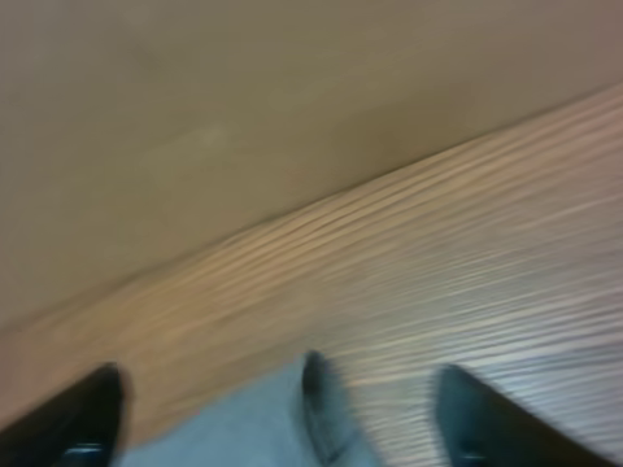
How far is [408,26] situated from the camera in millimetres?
249

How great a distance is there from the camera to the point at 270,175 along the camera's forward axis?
0.327 metres

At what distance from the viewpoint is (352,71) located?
0.266 metres

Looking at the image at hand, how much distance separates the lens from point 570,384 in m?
0.238

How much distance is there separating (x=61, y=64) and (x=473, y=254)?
10.97 inches

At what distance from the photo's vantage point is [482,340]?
0.869ft

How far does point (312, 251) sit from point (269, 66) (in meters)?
0.150

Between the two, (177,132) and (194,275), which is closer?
(177,132)

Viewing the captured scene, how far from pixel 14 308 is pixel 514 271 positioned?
0.455 metres

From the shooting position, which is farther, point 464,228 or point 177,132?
point 464,228

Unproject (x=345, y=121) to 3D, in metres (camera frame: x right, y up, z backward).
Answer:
(0.024, 0.079, -0.298)

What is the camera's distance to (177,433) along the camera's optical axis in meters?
0.309

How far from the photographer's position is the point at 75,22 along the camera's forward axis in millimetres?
206

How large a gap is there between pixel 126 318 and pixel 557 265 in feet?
1.154

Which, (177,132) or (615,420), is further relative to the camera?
(177,132)

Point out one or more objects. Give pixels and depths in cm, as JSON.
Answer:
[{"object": "brown wall", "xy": [194, 104], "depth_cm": 26.1}]

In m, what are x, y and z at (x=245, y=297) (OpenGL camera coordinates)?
(-0.055, -0.053, -0.346)

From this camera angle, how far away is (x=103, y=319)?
398mm
